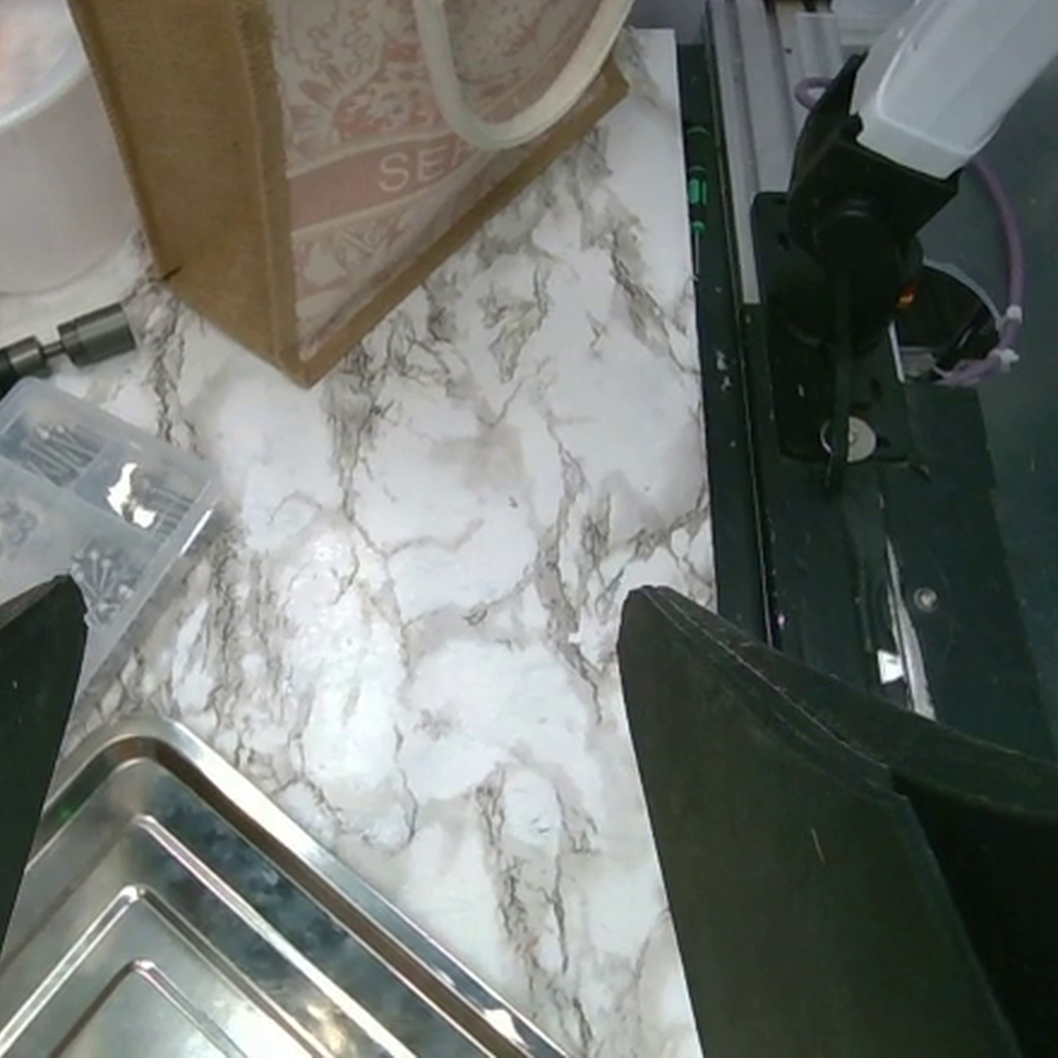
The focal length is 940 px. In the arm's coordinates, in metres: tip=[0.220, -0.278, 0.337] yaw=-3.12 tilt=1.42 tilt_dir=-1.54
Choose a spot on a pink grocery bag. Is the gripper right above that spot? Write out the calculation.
Pink grocery bag: pixel (327, 104)
Where the gripper would land: (423, 903)
Offset right in the image ~ -0.031 m
Offset up in the image ~ 0.309 m
Image right, in the arm's axes = (cos(yaw), sin(yaw)) = (cos(-3.12), sin(-3.12)) = (-1.000, -0.022)
Image up, in the arm's axes = (-sin(yaw), cos(yaw)) = (0.022, -1.000)
Move = offset right * image right + offset up * image up = -0.031 * (-1.000, -0.022) + 0.309 * (0.022, -1.000) = (0.038, -0.308) m
New position = tip + move = (0.220, -0.278) + (0.038, -0.308) = (0.258, -0.586) m
Length of the move = sqrt(0.038**2 + (-0.308)**2) = 0.310 m
Lined up (within 0.02 m)? 0.310 >= 0.02, so no
